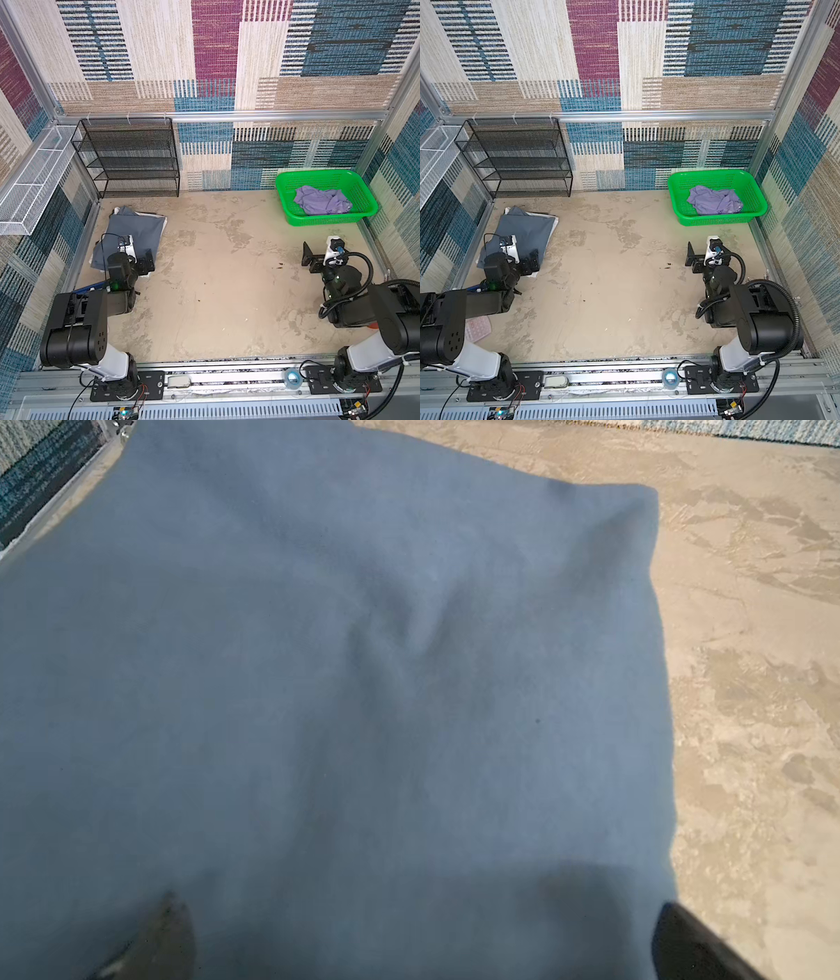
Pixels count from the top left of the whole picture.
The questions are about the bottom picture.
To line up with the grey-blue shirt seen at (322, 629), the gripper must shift left.
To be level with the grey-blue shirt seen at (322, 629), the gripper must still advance 0.073 m.
